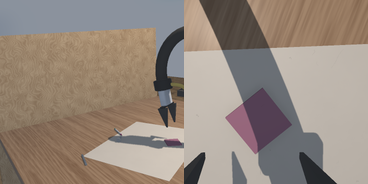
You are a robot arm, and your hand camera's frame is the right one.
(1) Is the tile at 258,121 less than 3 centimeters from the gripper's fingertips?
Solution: No.
